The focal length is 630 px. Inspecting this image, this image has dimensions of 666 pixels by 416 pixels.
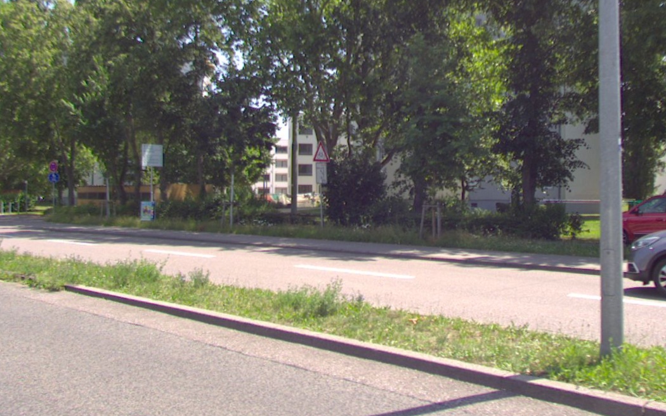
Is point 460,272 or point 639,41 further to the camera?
point 639,41

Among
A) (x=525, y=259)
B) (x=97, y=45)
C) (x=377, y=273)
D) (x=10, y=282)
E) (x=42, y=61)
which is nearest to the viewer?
(x=10, y=282)

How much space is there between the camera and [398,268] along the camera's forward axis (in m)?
12.9

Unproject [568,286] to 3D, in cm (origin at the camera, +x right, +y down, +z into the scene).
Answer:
(378, 123, 1001)

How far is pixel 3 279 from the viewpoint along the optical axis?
1061 cm

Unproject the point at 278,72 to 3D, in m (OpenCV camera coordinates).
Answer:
(-2.28, -5.65, 27.07)

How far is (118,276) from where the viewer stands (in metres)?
10.0

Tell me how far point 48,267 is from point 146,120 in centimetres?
2966

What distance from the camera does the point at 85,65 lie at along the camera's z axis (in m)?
36.3

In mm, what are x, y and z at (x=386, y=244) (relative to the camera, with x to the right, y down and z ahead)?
(1609, 1045, 18700)

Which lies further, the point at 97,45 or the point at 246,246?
the point at 97,45

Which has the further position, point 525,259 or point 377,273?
point 525,259

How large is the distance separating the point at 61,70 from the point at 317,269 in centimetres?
3487

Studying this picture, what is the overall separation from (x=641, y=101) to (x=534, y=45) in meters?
3.91

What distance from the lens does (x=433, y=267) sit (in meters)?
13.0

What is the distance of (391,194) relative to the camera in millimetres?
26529

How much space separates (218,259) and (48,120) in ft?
125

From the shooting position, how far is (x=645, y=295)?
928 centimetres

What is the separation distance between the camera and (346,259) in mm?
14973

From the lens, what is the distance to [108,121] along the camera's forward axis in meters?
31.9

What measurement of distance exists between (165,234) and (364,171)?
8347mm

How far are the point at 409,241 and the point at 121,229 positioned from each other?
13409 mm

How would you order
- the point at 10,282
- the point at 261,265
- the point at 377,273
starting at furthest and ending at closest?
the point at 261,265
the point at 377,273
the point at 10,282
